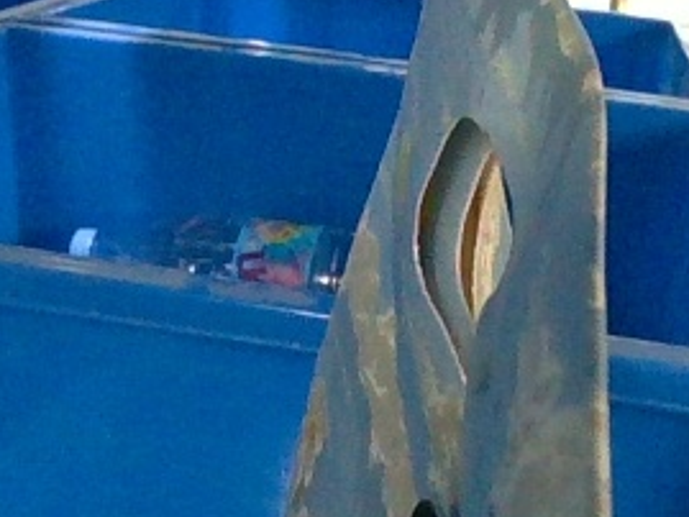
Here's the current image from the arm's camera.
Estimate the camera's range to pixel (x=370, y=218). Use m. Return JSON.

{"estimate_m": 0.148}

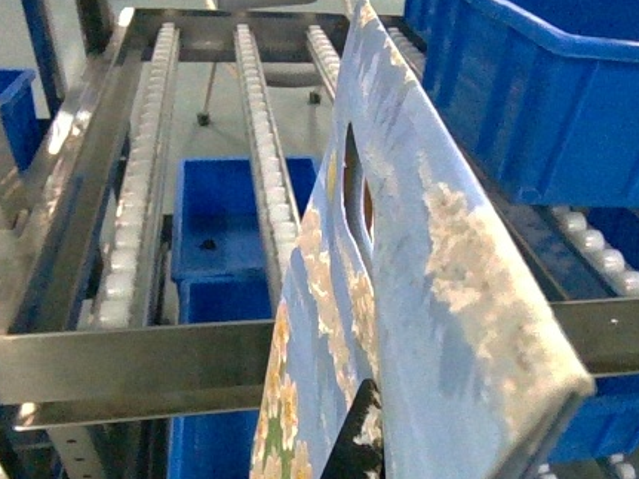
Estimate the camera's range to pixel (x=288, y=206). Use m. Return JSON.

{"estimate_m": 0.655}

